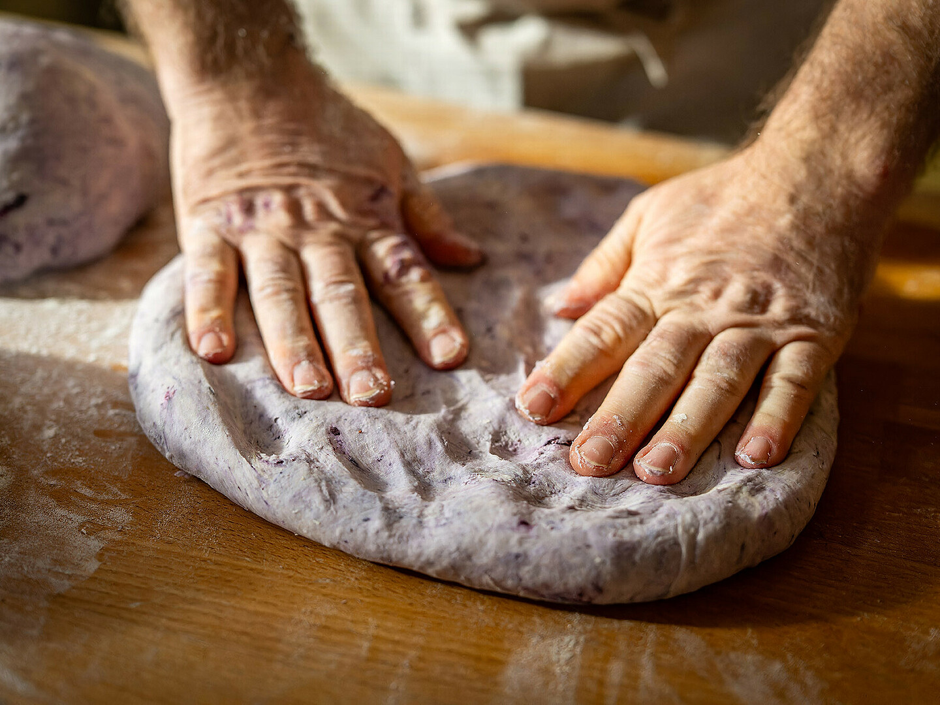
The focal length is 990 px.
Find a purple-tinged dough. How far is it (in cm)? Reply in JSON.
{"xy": [474, 431], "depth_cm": 52.9}
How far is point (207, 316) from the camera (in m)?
0.55
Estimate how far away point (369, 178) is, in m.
0.64
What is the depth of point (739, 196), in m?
0.59
